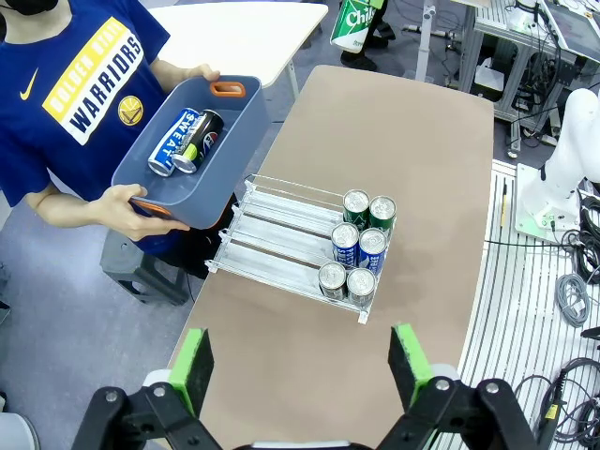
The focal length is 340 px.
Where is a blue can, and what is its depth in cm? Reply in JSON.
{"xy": [161, 164], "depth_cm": 56.2}
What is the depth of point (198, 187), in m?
0.492
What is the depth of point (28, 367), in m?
1.595
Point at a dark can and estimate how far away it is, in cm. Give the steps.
Location: (204, 131)
Edges: (180, 170), (217, 113)
Apparent size = sqrt((217 - 180)**2 + (170 - 113)**2) = 68 px
Actual size ~ 12.4 cm
Depth = focal length * actual size / apparent size = 340 * 12.4 / 68 = 62.0 cm
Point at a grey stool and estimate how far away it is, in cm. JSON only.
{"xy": [124, 262], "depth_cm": 138.0}
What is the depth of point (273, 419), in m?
0.619
